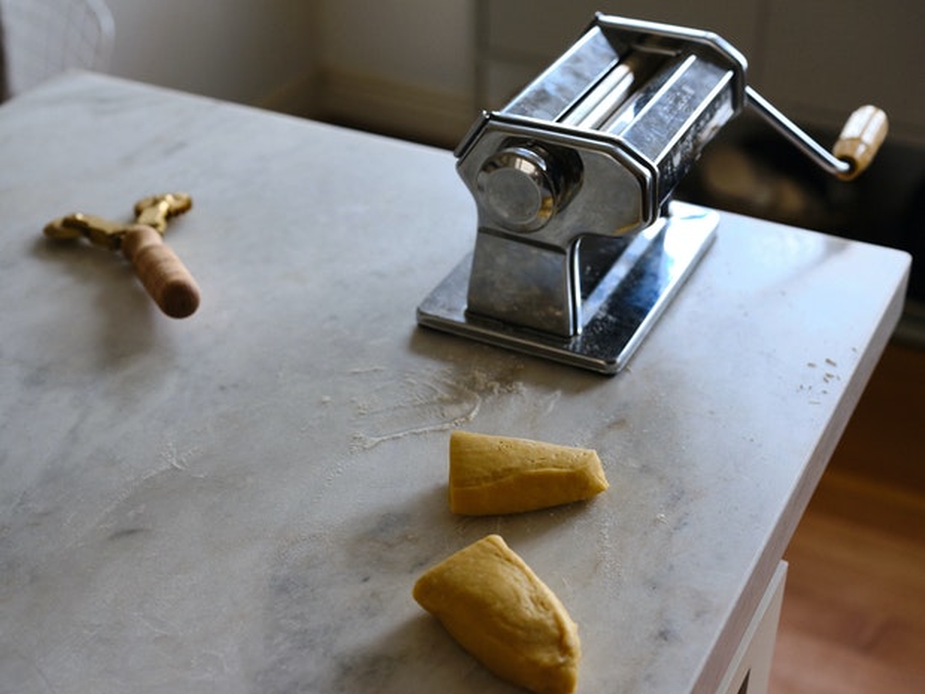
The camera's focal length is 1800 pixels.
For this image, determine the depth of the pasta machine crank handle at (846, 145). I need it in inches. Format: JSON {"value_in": 45.2}
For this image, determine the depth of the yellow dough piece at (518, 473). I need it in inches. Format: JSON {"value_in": 36.8}
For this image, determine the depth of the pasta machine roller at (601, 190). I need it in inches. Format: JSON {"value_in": 39.2}
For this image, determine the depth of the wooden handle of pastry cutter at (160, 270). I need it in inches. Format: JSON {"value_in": 42.5}
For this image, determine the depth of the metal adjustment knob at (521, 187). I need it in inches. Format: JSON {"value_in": 39.4}
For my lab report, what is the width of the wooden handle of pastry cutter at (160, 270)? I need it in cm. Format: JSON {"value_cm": 2.7}
